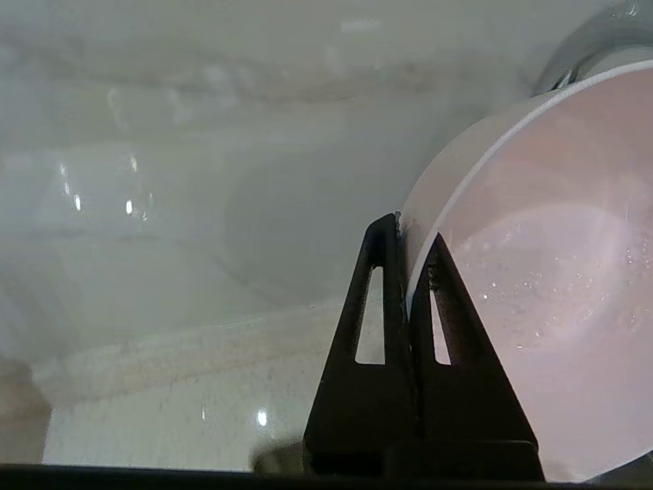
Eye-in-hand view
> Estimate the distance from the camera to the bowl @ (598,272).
The camera is 17.5 cm from the bowl @ (598,272).
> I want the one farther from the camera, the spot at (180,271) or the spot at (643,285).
Looks like the spot at (180,271).
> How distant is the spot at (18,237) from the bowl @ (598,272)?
Around 40.3 cm.
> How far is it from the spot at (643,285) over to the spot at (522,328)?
Straight line: 5.1 cm.
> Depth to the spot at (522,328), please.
I'd say 18.1 cm.
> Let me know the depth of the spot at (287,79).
Estimated at 34.6 cm.
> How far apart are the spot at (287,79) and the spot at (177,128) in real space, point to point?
I'd say 9.1 cm.
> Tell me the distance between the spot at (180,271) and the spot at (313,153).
Straight line: 16.4 cm.
